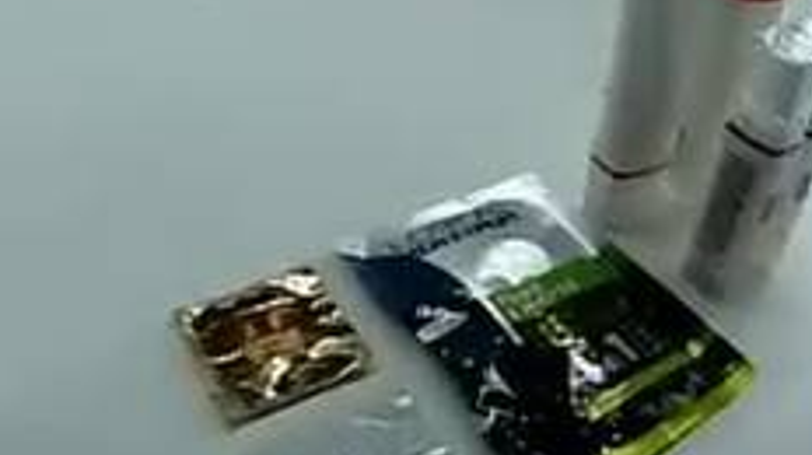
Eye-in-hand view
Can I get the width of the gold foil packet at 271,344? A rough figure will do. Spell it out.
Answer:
Sixty millimetres
